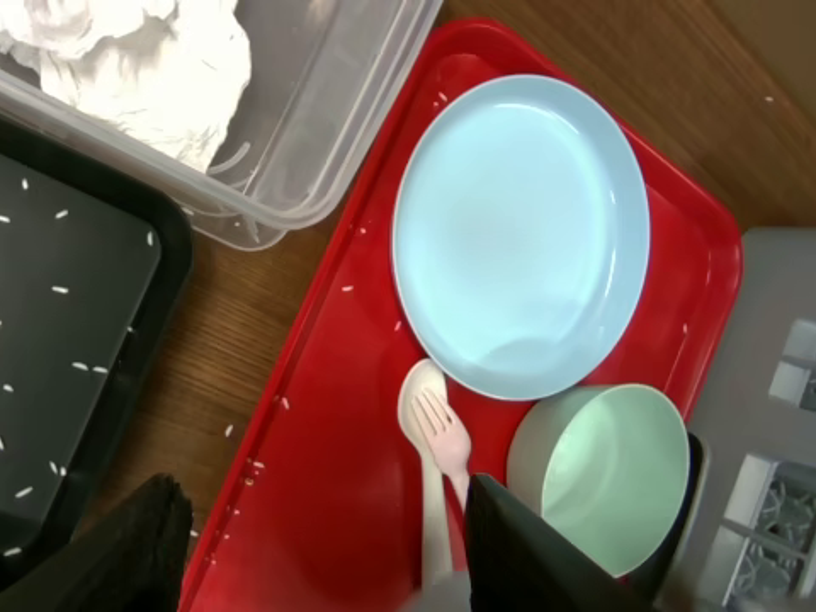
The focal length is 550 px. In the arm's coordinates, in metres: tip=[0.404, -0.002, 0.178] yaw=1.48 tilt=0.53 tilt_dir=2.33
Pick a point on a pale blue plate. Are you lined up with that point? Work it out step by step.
Pale blue plate: pixel (521, 215)
Where the gripper would land: (186, 350)
Gap right in the image: about 0.197 m
Gap up in the image: about 0.074 m
Image right, in the arm's axes = (cos(yaw), sin(yaw)) = (cos(1.48), sin(1.48)) = (0.091, 0.996)
Image up, in the arm's axes = (-sin(yaw), cos(yaw)) = (-0.996, 0.091)
Move = gap right * image right + gap up * image up = 0.197 * (0.091, 0.996) + 0.074 * (-0.996, 0.091) = (-0.056, 0.203) m
New position = tip + move = (0.404, -0.002) + (-0.056, 0.203) = (0.348, 0.201) m
Length of the move = sqrt((-0.056)^2 + 0.203^2) = 0.211 m
Lined up (within 0.02 m)? 0.211 >= 0.02, so no
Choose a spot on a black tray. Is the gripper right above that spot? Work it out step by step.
Black tray: pixel (109, 252)
Where the gripper would land: (186, 350)
Gap right in the image: about -0.034 m
Gap up in the image: about 0.047 m
Image right, in the arm's axes = (cos(yaw), sin(yaw)) = (cos(1.48), sin(1.48)) = (0.091, 0.996)
Image up, in the arm's axes = (-sin(yaw), cos(yaw)) = (-0.996, 0.091)
Move = gap right * image right + gap up * image up = -0.034 * (0.091, 0.996) + 0.047 * (-0.996, 0.091) = (-0.050, -0.030) m
New position = tip + move = (0.404, -0.002) + (-0.050, -0.030) = (0.354, -0.032) m
Length of the move = sqrt((-0.050)^2 + (-0.030)^2) = 0.058 m
Lined up (within 0.02 m)? 0.058 >= 0.02, so no
